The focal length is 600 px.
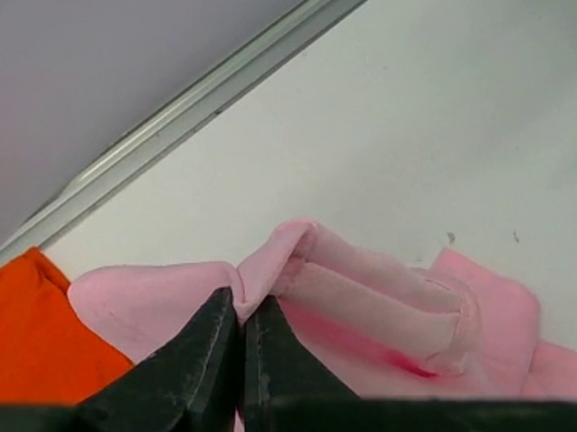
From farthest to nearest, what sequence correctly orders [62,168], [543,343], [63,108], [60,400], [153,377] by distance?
[62,168] → [63,108] → [60,400] → [543,343] → [153,377]

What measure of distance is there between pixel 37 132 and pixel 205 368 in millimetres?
622

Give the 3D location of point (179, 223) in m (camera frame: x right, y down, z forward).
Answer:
(-0.125, 0.009, 0.683)

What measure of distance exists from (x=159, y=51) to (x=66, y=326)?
321mm

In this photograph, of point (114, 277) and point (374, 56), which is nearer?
point (114, 277)

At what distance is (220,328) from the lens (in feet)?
0.365

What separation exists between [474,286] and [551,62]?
274 mm

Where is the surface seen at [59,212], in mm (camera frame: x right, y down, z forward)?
(-282, -4, 729)

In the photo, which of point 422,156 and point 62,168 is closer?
point 422,156

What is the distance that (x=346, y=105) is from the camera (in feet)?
2.296

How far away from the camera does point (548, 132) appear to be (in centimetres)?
63.3

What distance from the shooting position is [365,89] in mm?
704

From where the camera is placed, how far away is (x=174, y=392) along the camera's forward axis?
0.081m

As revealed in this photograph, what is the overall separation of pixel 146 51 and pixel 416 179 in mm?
328

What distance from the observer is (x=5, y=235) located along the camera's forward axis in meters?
0.716

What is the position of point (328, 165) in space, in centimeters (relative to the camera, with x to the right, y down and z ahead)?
(4.4, -5.6, 67.3)

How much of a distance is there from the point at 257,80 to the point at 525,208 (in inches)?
13.70

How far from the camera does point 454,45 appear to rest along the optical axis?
2.304 ft

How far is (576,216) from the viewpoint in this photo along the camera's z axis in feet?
1.938

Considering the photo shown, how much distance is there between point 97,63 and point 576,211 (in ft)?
1.673

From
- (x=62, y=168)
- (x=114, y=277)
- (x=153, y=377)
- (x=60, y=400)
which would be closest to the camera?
(x=153, y=377)

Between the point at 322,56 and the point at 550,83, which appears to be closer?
the point at 550,83

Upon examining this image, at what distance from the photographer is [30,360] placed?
0.622 meters
